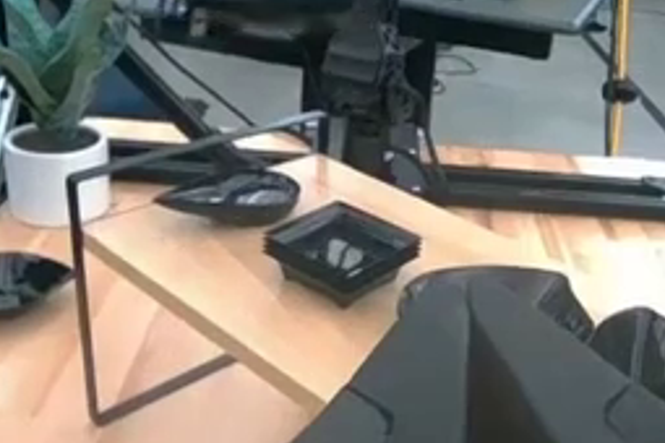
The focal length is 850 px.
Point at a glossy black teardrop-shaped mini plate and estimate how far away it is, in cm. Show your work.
Pixel: (246, 199)
Edges: (160, 198), (298, 198)
Size in pixels = 298 − 160 = 138 px
True size ≈ 8.2 cm
Depth = focal length × true size ÷ size in pixels = 850 × 8.2 ÷ 138 = 50.5 cm
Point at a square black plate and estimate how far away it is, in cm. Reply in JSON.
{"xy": [337, 251], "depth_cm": 45.8}
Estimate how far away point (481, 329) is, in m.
0.089
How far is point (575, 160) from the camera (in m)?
1.043
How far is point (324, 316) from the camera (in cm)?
42.3
